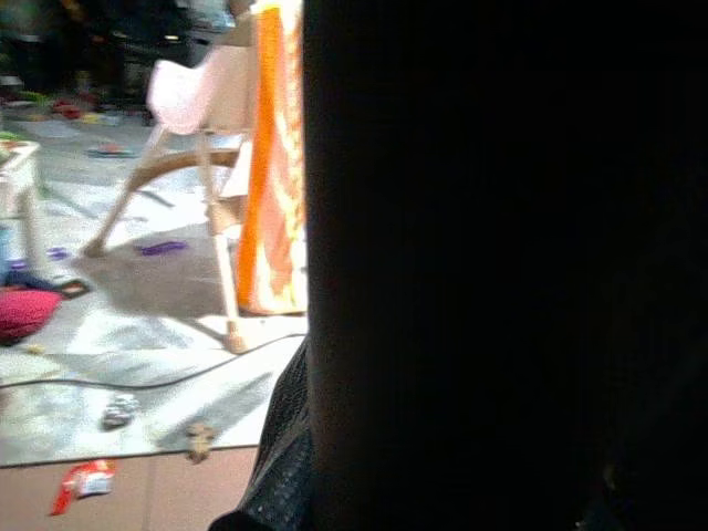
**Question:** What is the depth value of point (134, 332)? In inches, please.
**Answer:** It's about 49.0 in away.

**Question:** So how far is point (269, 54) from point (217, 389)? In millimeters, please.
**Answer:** roughly 840 mm

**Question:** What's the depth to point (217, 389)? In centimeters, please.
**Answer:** Roughly 113.8 cm.

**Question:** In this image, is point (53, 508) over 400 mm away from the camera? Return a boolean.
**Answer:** true

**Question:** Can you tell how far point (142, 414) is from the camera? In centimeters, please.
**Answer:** 103.1 cm from the camera.

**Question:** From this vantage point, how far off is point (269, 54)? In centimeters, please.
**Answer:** Around 108.9 cm.

